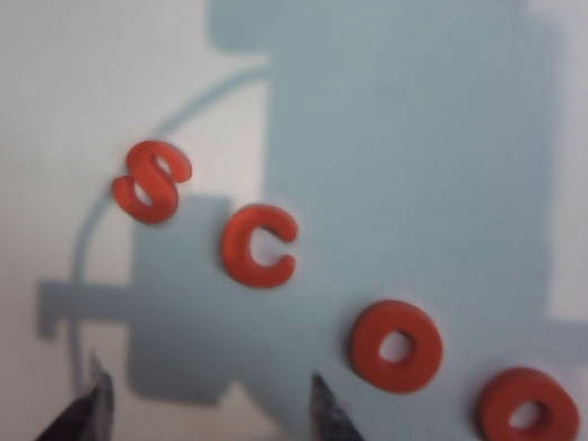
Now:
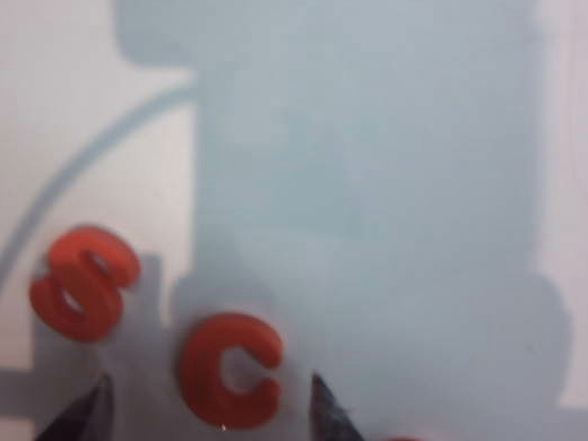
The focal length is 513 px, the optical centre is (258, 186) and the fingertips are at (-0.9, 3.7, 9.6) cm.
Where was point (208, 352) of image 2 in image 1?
[242, 230]
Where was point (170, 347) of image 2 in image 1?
[213, 230]
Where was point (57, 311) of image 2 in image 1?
[130, 201]
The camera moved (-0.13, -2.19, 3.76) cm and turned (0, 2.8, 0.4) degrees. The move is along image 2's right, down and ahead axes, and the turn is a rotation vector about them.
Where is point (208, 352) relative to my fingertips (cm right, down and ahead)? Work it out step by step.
Match in image 1: (242, 230)
Lens distortion: small
Corrected for the turn = (242, 230) rotated by (0, -2.8, -0.4) degrees = (217, 230)
Disparity in y = 230 - 352 = -122 px
Pixels from centre = 230 - 186 = 44 px
Depth = (focal length · move down - pixels from centre · move ahead) / disparity = (513 · (-2.19) - 44 · 3.76) / (-122) = (-1123.47 - 165.44) / (-122) = -1288.91 / (-122) = 10.6 cm
Right of the camera = (x - centre x) · depth / focal length = (208 - 258) · 10.6 / 513 = -1.0 cm
Down from the camera = (y - centre y) · depth / focal length = (352 - 186) · 10.6 / 513 = 3.4 cm
Offset = (right, down, depth) - fingertips = (-1.0, 3.4, 10.6) - (-0.9, 3.7, 9.6) = (-0.1, -0.3, 1.0) cm
Between the fingers? maybe
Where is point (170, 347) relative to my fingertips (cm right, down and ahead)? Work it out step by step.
Match in image 1: (213, 230)
Lens distortion: small
Corrected for the turn = (213, 230) rotated by (0, -2.8, -0.4) degrees = (188, 231)
Disparity in y = 231 - 347 = -116 px
Pixels from centre = 231 - 186 = 45 px
Depth = (focal length · move down - pixels from centre · move ahead) / disparity = (513 · (-2.19) - 45 · 3.76) / (-116) = (-1123.47 - 169.2) / (-116) = -1292.67 / (-116) = 11.1 cm
Right of the camera = (x - centre x) · depth / focal length = (170 - 258) · 11.1 / 513 = -1.9 cm
Down from the camera = (y - centre y) · depth / focal length = (347 - 186) · 11.1 / 513 = 3.5 cm
Offset = (right, down, depth) - fingertips = (-1.9, 3.5, 11.1) - (-0.9, 3.7, 9.6) = (-1.0, -0.2, 1.5) cm
Between the fingers? maybe
